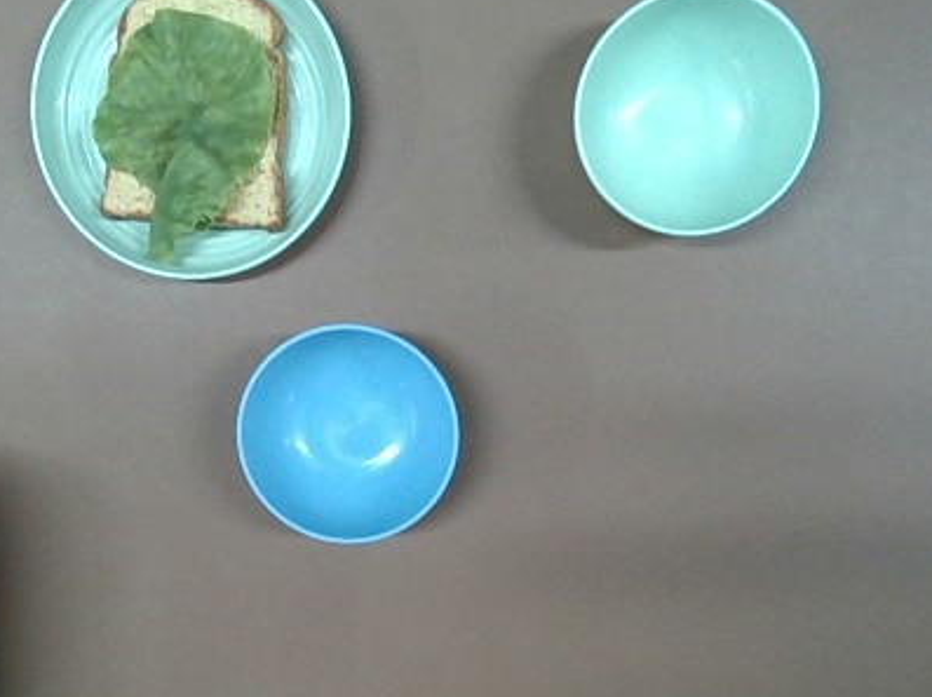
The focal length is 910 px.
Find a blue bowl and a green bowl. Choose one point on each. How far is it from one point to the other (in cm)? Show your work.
Blue bowl: pixel (348, 423), depth ~ 59.9 cm
Green bowl: pixel (698, 95), depth ~ 54.5 cm
Gap in the image plane ~ 28.8 cm
Depth gap = 59.9 - 54.5 = 5.4 cm
Straight-line distance = sqrt(gap in the image plane**2 + depth gap**2) = sqrt(28.8**2 + 5.4**2) = 29.3 cm
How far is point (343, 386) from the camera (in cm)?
59.2
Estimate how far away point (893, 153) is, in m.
0.553
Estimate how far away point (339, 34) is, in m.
0.564
